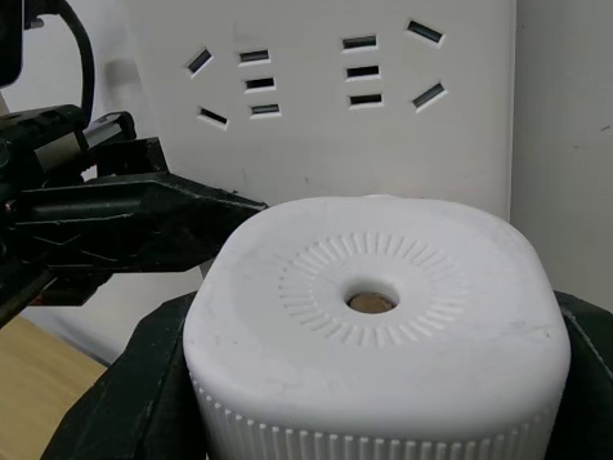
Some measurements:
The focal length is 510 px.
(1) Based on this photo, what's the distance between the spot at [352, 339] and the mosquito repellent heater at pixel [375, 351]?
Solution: About 0.004m apart.
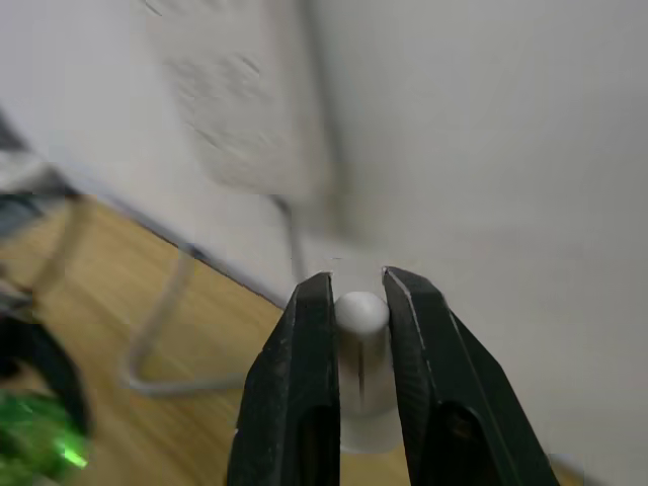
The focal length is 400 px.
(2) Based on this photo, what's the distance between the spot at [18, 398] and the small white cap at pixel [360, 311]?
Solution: About 0.165m apart.
